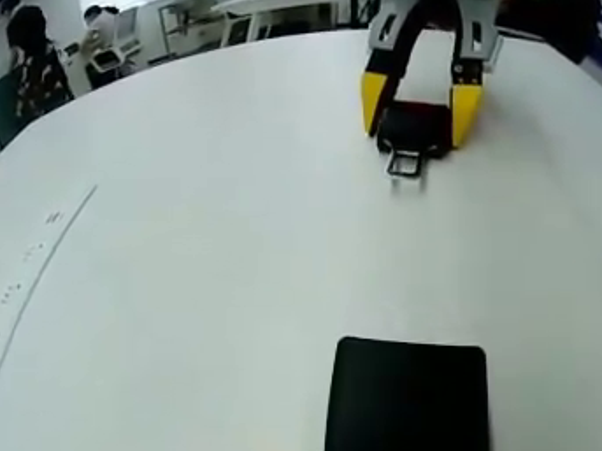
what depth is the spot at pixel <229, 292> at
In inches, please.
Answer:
7.3 inches
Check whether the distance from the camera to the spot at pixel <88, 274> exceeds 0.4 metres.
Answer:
no
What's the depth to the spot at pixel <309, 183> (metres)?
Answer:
0.243 metres
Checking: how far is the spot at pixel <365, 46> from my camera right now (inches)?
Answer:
19.7 inches
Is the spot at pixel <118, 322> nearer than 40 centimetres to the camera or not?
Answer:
yes
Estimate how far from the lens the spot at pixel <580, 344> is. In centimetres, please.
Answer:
12.3 centimetres
